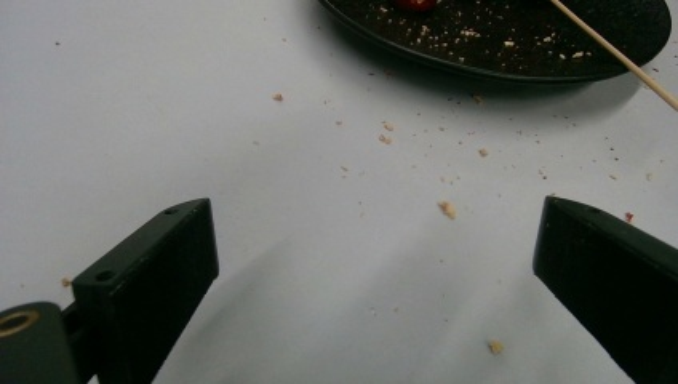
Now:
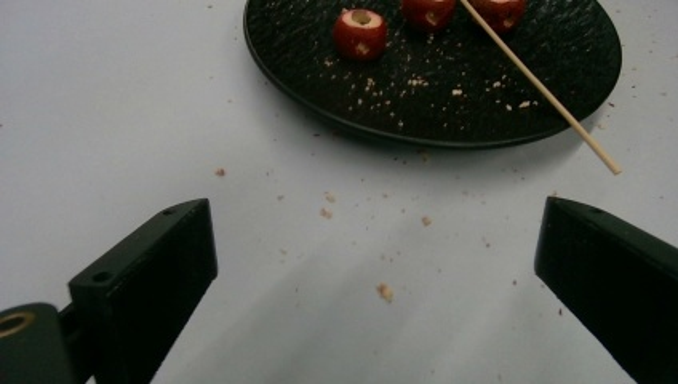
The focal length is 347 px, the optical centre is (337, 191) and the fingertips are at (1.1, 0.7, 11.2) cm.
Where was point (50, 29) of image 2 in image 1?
out of view
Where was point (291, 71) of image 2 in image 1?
[350, 9]
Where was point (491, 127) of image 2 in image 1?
[549, 68]
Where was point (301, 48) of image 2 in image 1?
out of view
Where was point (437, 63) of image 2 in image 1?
[487, 20]
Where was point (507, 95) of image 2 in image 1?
[558, 48]
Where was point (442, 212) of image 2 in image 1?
[498, 146]
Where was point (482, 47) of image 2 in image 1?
[529, 10]
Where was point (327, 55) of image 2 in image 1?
[381, 3]
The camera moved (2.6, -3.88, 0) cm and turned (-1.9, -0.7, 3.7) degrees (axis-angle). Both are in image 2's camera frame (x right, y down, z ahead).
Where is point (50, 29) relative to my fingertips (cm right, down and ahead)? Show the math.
Match in image 1: out of view, so can't triangulate
Estimated depth ≈ 22.1 cm
Right of the camera ≈ -18.5 cm
Down from the camera ≈ -10.4 cm
Offset = (right, down, depth) − fingertips = (-18.5, -10.4, 22.1) − (1.1, 0.7, 11.2) = (-19.6, -11.1, 10.9) cm
If I closed now, would that point be between the fingertips? no
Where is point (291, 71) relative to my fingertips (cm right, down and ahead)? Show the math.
Match in image 1: (350, 9)
Lens distortion: small
Corrected for the turn = (350, 9) rotated by (1.9, 0.7, -3.7) degrees = (342, -7)
Shift in y = -7 − 71 = -78 px
Pixels from centre = -7 − 191 = -198 px
Depth = (focal length × move down − pixels from centre × move ahead) ÷ shift = (347 × (-3.88) − (-198) × 0) ÷ (-78) = (-1346.36 − 0) ÷ (-78) = -1346.36 ÷ (-78) = 17.3 cm
Right of the camera = (x − centre x) × depth ÷ focal length = (291 − 337) × 17.3 ÷ 347 = -2.3 cm
Down from the camera = (y − centre y) × depth ÷ focal length = (71 − 191) × 17.3 ÷ 347 = -6.0 cm
Offset = (right, down, depth) − fingertips = (-2.3, -6.0, 17.3) − (1.1, 0.7, 11.2) = (-3.4, -6.7, 6.1) cm
If I closed now, would that point be between the fingertips? no
